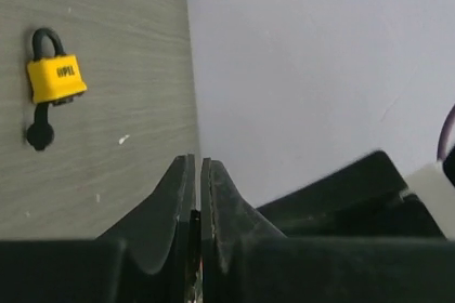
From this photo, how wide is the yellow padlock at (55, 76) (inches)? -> 1.7 inches wide.
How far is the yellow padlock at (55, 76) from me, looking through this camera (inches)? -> It's roughly 15.6 inches from the lens.
